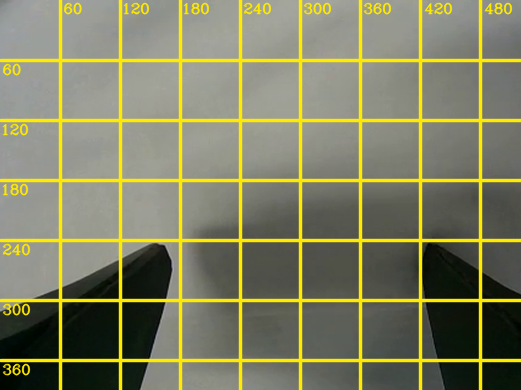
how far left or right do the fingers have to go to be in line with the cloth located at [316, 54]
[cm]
0.6 right
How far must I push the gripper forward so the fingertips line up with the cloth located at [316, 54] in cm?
3.8
